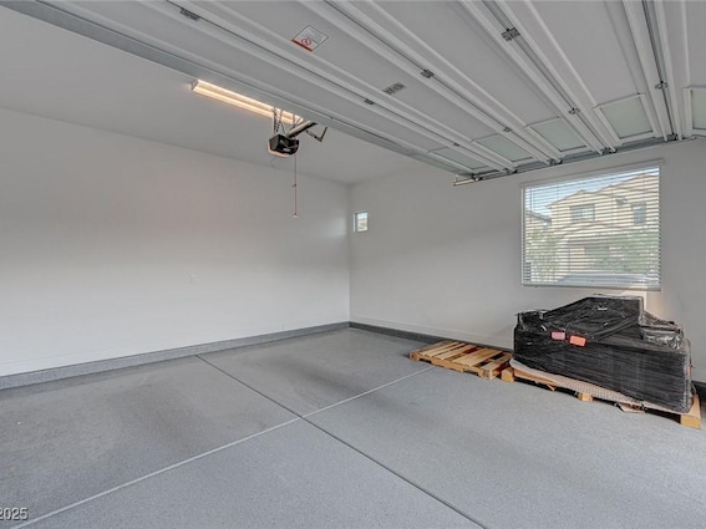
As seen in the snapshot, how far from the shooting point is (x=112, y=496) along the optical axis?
76.4 inches

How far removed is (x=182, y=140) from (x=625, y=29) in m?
4.71

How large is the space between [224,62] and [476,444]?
313 centimetres

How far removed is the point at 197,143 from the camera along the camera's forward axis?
4.65 metres

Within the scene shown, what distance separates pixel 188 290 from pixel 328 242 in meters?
2.76

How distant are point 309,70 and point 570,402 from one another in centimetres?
363

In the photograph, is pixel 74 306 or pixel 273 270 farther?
pixel 273 270

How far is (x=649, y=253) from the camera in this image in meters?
3.49

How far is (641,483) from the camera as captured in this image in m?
1.98

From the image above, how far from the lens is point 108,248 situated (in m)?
4.32

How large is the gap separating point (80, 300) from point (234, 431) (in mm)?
2962

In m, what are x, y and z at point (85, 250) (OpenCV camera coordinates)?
(-3.35, -0.17, 4.16)

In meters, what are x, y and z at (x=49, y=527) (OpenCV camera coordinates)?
(-1.57, 1.36, 1.73)

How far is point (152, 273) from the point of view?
15.3 ft

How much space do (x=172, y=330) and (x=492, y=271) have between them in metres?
4.71

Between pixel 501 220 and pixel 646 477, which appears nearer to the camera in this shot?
pixel 646 477

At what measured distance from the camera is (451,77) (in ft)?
7.28

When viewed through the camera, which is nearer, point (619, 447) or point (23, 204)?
point (619, 447)

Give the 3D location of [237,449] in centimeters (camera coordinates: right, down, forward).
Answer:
(-84, 134, 240)

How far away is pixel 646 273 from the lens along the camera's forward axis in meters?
3.51

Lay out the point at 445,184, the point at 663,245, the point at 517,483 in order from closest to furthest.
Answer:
the point at 517,483 < the point at 663,245 < the point at 445,184

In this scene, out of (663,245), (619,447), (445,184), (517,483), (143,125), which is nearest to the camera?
(517,483)

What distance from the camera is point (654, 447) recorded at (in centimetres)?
236
